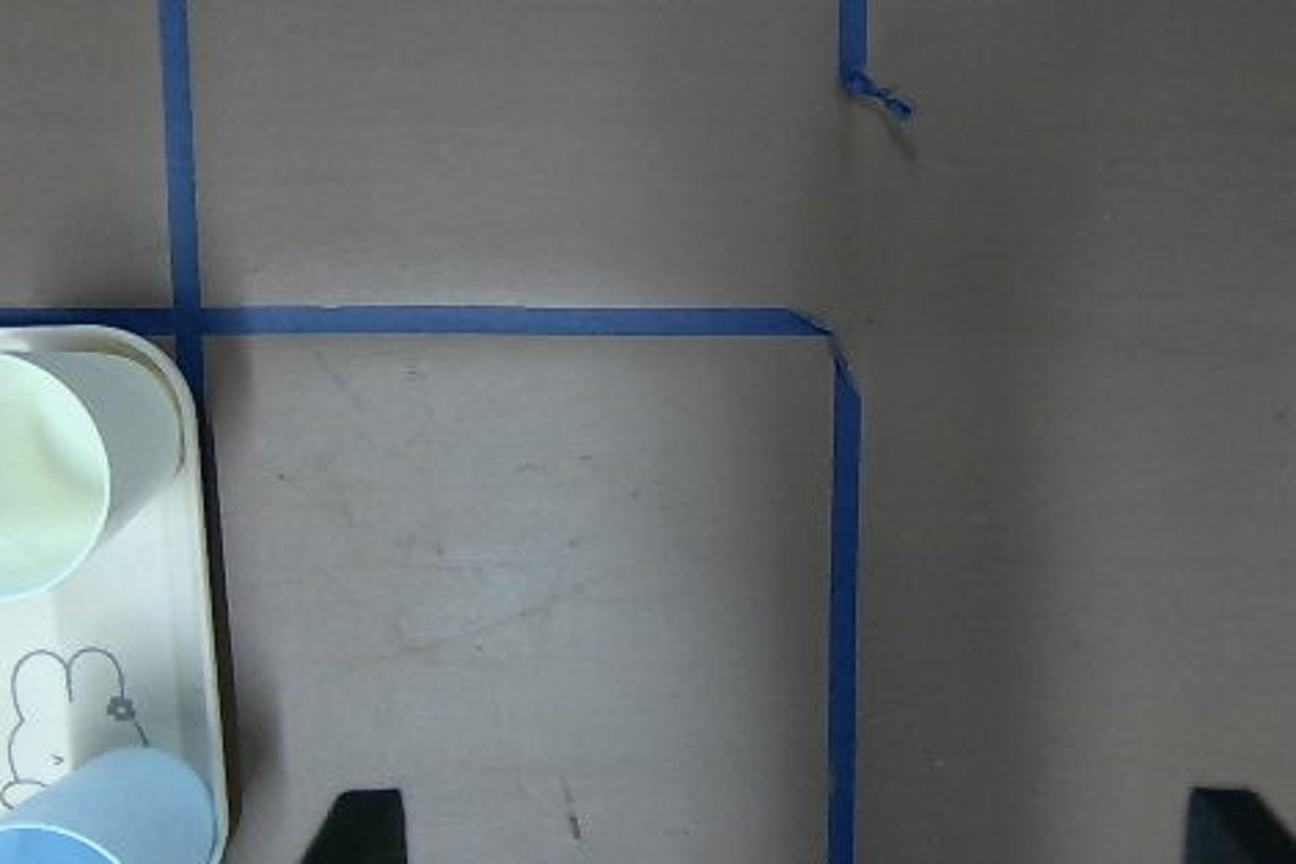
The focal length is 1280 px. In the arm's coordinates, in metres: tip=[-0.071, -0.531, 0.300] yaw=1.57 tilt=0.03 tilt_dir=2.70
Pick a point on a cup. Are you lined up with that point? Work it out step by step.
Cup: at (1, 460)
Spot straight below the gripper: (736, 444)
Gap right in the image ≈ -0.271 m
Gap up in the image ≈ -0.001 m
Image right, in the arm's axes = (cos(yaw), sin(yaw)) = (cos(1.57), sin(1.57)) = (0.001, 1.000)
Image up, in the arm's axes = (-sin(yaw), cos(yaw)) = (-1.000, 0.001)
Move = gap right × image right + gap up × image up = -0.271 × (0.001, 1.000) + (-0.001) × (-1.000, 0.001) = (0.001, -0.271) m
Goal = tip + move = (-0.071, -0.531) + (0.001, -0.271) = (-0.070, -0.802) m
Distance to move = √(0.001² + (-0.271)²) = 0.271 m
Lined up (within 0.02 m)? 0.271 ≥ 0.02, so no
